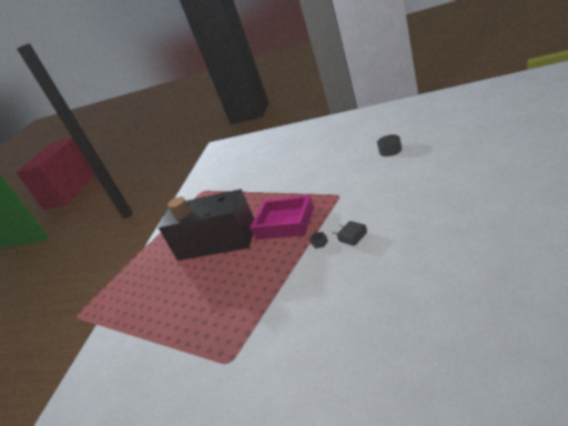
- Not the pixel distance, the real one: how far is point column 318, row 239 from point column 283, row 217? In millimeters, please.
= 101
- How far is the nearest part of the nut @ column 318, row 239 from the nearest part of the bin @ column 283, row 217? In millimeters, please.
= 24
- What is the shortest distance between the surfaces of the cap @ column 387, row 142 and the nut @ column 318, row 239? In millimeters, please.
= 252
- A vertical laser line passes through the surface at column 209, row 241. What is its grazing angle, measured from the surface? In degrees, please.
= 0
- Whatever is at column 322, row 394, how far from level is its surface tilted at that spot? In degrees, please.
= 0
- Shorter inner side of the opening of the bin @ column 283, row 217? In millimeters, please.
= 68
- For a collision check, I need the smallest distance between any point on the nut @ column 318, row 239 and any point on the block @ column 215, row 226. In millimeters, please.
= 114
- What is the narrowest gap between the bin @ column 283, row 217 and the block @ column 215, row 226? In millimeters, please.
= 8
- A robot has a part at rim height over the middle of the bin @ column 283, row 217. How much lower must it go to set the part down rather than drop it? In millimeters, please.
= 21
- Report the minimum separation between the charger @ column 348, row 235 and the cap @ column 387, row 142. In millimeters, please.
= 222
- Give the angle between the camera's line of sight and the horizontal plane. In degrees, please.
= 32
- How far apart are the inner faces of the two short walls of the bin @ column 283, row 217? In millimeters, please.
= 79
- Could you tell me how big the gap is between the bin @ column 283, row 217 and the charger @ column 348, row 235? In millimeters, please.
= 53
